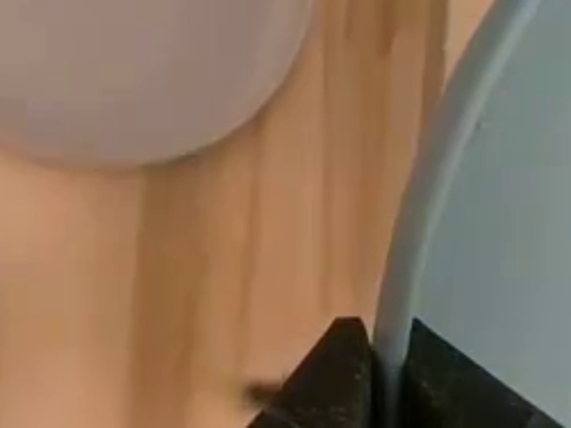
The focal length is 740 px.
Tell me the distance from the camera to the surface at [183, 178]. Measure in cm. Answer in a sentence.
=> The depth of the surface at [183, 178] is 34.1 cm.
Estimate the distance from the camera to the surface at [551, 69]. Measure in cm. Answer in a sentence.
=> Looking through the camera, the surface at [551, 69] is about 12.9 cm away.
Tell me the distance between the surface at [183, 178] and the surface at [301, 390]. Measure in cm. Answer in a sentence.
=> The surface at [183, 178] and the surface at [301, 390] are 26.6 cm apart.
